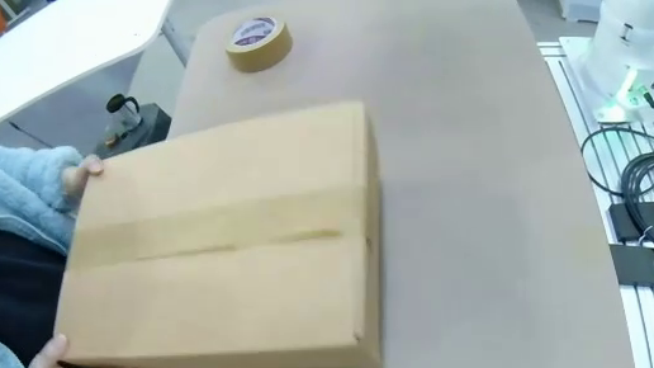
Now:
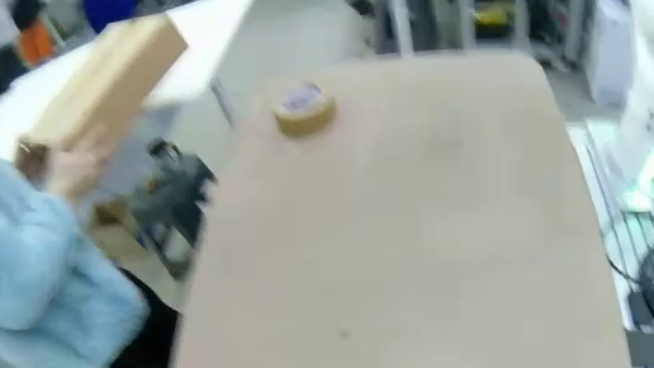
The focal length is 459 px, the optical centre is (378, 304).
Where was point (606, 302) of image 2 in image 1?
[589, 217]
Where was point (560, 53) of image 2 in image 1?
out of view
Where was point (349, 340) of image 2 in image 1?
hidden
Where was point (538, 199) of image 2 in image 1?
[510, 114]
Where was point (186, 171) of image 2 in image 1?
[145, 120]
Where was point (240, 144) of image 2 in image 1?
[194, 84]
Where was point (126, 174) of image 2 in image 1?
[88, 133]
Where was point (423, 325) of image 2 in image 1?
[398, 252]
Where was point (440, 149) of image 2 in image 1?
[403, 68]
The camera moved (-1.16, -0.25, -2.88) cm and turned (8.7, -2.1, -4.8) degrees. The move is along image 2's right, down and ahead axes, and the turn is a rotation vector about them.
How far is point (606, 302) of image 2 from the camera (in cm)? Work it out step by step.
Match in image 1: (589, 217)
Lens distortion: too large to triangulate
Estimated depth ≈ 54.7 cm
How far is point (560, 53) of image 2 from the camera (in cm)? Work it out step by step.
Match in image 1: out of view, so can't triangulate
Estimated depth ≈ 200.3 cm
